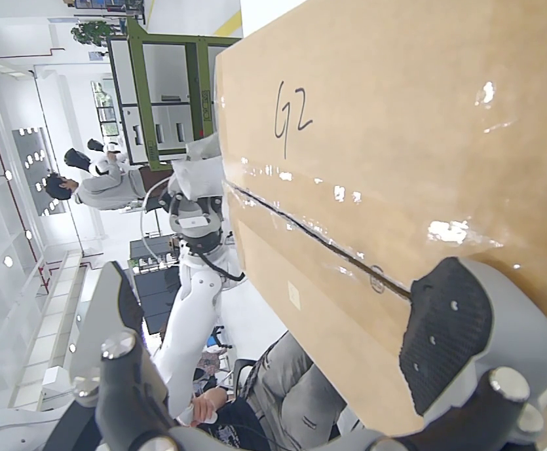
In terms of distance to the camera, between the box at x=403, y=110 and the point at x=320, y=52 the larger belongs to the point at x=320, y=52.
The point at x=294, y=57 appears at a camera distance of 17.2 cm.
Along the camera's viewing axis, the point at x=90, y=405 is 7.6 cm out.
A straight line from the box at x=403, y=110 to the point at x=8, y=156 would be 760.7 cm long.
A string stretched from the point at x=90, y=405 to the point at x=320, y=52 would measure 16.2 cm.
